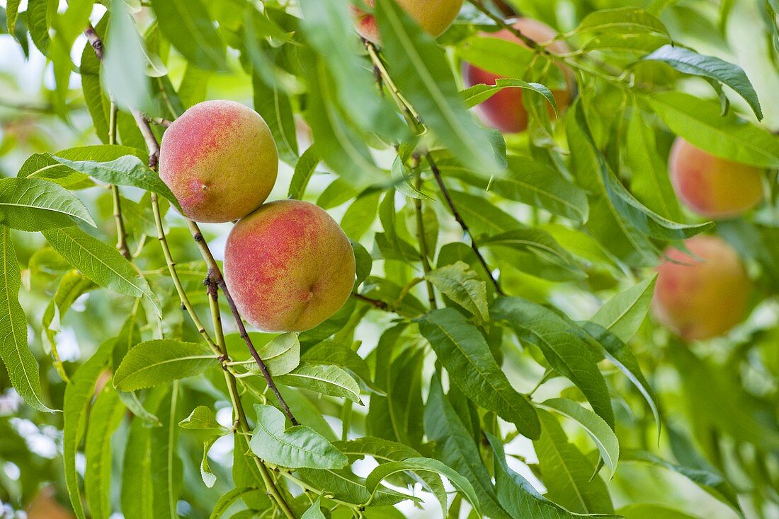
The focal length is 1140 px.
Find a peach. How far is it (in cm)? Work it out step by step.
Pixel: (288, 267)
Opposite edges: (282, 200), (294, 331)
Size in the image = √((294 - 282)² + (331 - 200)²) = 132 px
Actual size ≈ 6.7 cm
Distance from the camera = focal length × actual size / size in the image = 1140 × 6.7 / 132 = 57.9 cm
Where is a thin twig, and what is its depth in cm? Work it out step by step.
Pixel: (116, 191)
Opposite edges: (111, 101), (122, 255)
Size in the image = √((122 - 111)² + (255 - 101)²) = 154 px
Actual size ≈ 8.7 cm
Distance from the camera = focal length × actual size / size in the image = 1140 × 8.7 / 154 = 64.4 cm
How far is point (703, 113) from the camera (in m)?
0.75
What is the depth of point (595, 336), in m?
0.64
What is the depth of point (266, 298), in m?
0.58
